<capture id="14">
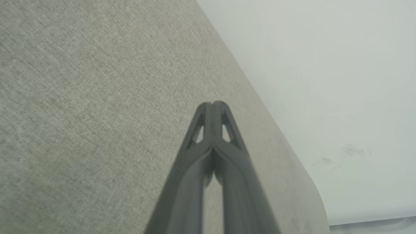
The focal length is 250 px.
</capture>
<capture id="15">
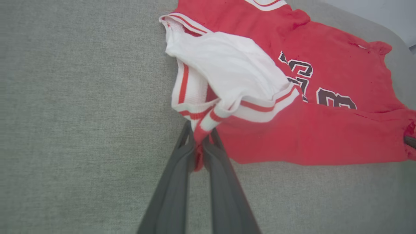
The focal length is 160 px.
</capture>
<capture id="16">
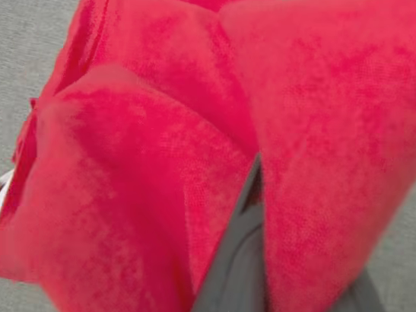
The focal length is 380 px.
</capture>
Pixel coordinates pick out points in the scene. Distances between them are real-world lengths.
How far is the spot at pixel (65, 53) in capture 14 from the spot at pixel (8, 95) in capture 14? approximately 4.8cm
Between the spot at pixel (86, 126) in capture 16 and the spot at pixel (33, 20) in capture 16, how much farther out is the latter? approximately 9.1cm
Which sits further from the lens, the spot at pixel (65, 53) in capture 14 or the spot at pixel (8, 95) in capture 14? the spot at pixel (65, 53) in capture 14
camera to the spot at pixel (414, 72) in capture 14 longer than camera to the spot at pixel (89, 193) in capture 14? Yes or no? yes
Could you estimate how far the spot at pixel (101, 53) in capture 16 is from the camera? approximately 21.3cm
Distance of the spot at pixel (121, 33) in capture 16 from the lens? approximately 20.4cm
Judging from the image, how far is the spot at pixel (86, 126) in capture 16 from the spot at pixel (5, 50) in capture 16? approximately 13.0cm
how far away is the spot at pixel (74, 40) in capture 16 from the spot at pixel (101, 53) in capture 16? approximately 1.8cm
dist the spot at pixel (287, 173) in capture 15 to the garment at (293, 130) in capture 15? approximately 5.2cm
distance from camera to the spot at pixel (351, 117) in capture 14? approximately 74.7cm
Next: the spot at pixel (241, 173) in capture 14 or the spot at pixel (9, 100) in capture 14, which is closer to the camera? the spot at pixel (241, 173) in capture 14
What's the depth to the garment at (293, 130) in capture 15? approximately 17.9cm
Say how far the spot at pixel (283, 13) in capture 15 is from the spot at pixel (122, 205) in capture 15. approximately 32.8cm
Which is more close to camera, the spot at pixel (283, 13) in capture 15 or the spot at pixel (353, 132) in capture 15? the spot at pixel (353, 132) in capture 15
